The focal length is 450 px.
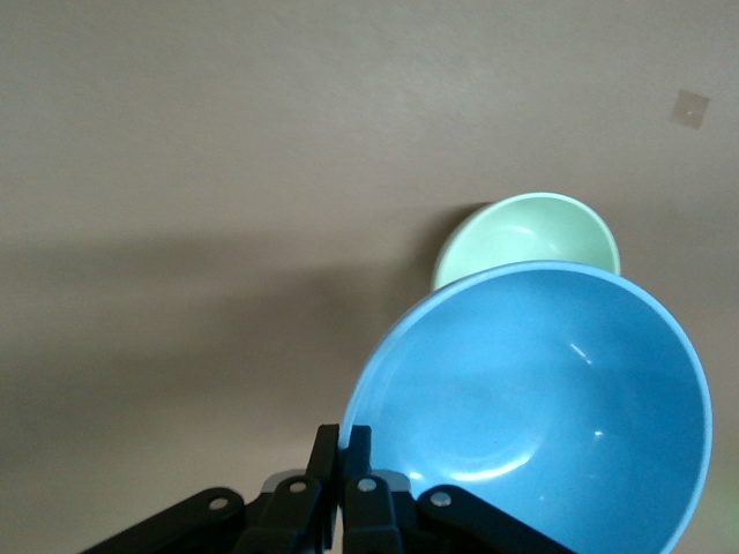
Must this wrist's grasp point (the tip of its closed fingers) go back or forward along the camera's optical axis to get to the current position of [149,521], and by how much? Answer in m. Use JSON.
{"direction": "back", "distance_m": 0.061}

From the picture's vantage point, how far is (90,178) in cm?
28.7

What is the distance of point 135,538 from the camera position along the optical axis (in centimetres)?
9.7

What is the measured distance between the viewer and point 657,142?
349mm

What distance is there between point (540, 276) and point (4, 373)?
1.183ft

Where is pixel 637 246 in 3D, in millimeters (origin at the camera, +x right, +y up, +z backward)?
(221, 30, -371)

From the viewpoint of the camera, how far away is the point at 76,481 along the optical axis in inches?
13.59

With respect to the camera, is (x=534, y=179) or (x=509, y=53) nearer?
(x=509, y=53)

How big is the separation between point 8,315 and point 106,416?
0.097 m

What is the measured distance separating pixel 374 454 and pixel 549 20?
12.17 inches

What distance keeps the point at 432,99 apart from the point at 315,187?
102 mm

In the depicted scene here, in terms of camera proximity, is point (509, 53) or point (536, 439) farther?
point (509, 53)

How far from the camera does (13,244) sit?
0.290m

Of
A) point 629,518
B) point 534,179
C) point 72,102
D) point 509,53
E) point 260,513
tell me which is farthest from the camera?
point 534,179

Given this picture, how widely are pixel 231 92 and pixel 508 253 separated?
0.223m

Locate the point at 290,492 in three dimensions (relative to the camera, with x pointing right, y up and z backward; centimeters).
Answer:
(-2.1, -5.4, -11.5)

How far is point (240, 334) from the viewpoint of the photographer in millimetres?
334

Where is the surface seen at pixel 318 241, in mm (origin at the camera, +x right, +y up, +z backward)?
(-40, 29, -325)

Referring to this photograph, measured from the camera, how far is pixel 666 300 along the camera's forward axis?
0.392 meters

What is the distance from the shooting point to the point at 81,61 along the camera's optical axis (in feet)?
0.882

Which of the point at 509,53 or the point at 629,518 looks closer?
the point at 629,518

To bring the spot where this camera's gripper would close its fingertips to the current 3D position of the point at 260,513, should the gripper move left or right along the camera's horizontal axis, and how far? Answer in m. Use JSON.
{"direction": "left", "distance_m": 0.018}

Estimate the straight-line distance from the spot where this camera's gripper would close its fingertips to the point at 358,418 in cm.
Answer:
1.3

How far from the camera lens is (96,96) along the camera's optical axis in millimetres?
275

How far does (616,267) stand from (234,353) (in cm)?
28.5

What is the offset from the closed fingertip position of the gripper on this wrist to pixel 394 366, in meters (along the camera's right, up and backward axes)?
(0.019, 0.029, -0.010)

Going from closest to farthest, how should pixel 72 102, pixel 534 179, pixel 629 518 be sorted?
pixel 629 518 → pixel 72 102 → pixel 534 179
